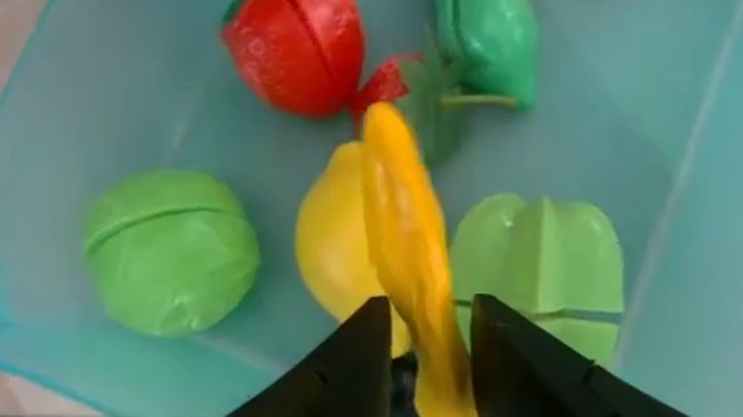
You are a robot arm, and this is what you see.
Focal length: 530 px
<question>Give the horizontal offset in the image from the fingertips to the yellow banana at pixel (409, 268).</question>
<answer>left by 0.2 inches</answer>
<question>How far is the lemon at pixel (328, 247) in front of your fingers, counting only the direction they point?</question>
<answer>1.5 inches</answer>
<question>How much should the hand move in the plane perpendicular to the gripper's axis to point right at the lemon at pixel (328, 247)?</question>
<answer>left by 1.0 inches; up by 0.0 inches</answer>
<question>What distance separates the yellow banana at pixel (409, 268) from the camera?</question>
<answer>3.9 inches</answer>
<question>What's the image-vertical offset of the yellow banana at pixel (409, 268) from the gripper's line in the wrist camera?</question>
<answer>up by 0.6 inches</answer>
